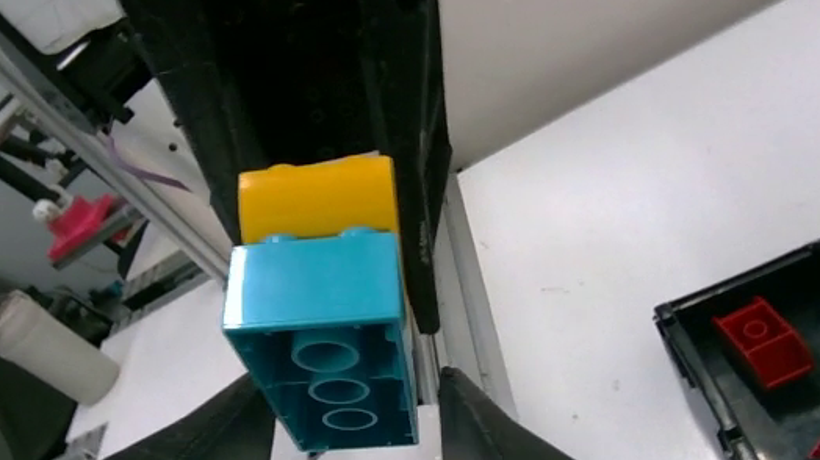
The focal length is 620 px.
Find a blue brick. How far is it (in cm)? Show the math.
Location: (315, 305)
Endpoints: (236, 351), (404, 334)
Apparent size = sqrt((404 - 236)^2 + (351 - 334)^2) = 169 px
True size: about 3.1 cm
Distance = focal length * true size / apparent size = 620 * 3.1 / 169 = 11.4 cm
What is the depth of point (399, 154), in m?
0.151
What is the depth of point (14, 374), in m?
1.769
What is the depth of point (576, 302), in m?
0.555
